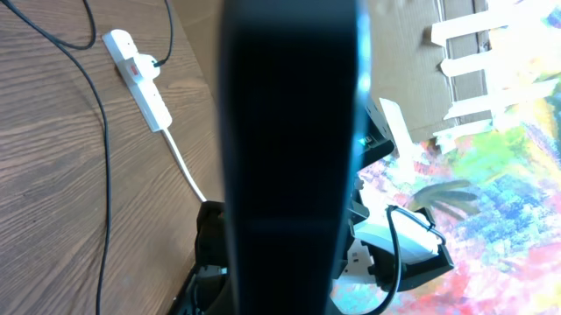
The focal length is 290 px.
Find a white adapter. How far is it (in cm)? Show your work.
Pixel: (138, 71)
Endpoints: (127, 86), (159, 69)
Span in pixels = √((159 - 127)² + (86 - 69)²) = 36 px
Real span ≈ 7.0 cm
Distance from the camera = focal length × real span / span in pixels = 290 × 7.0 / 36 = 56.4 cm
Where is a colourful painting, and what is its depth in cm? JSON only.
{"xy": [497, 218], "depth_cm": 107.1}
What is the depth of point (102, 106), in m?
0.486
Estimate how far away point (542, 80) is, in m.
0.859
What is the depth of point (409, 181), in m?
1.046
